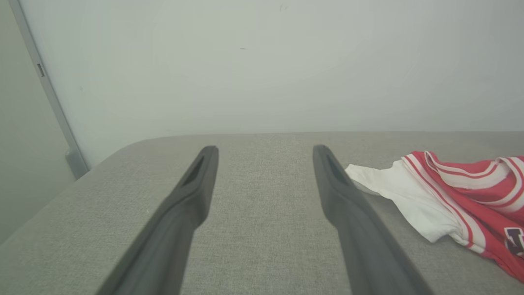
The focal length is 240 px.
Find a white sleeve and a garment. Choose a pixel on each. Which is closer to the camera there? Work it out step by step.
White sleeve: pixel (391, 183), depth ≈ 32.4 cm
Garment: pixel (506, 203), depth ≈ 23.2 cm
Comparison: 23.2 < 32.4
Answer: garment
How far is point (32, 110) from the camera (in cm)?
65.7
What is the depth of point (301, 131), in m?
0.724
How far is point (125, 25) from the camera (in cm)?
62.7
